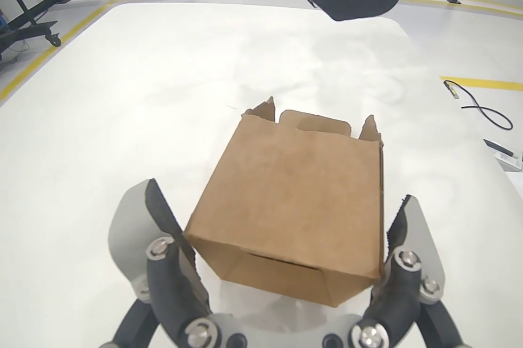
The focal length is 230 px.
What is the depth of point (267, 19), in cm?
41.1
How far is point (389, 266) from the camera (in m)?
0.083
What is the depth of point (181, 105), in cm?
25.8
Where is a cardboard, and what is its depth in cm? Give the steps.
Position in the image: (287, 216)
Endpoints: (210, 178), (381, 217)
Span in the image = sqrt((381 - 210)^2 + (217 - 178)^2) = 175 px
Physical span: about 8.7 cm
Distance from the camera = focal length * physical span / span in the image = 230 * 8.7 / 175 = 11.4 cm
